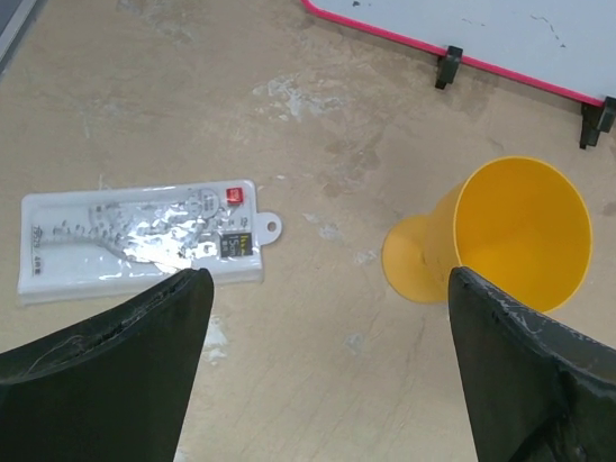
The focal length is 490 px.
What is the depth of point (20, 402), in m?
0.062
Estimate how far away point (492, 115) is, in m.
0.453
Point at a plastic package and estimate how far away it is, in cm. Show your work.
Pixel: (109, 239)
Endpoints: (22, 249), (280, 231)
Size in pixels = √((280 − 22)² + (249 − 231)²) = 259 px
Physical size ≈ 19.1 cm
Depth = focal length × physical size / size in pixels = 490 × 19.1 / 259 = 36.1 cm
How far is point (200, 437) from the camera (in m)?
0.353
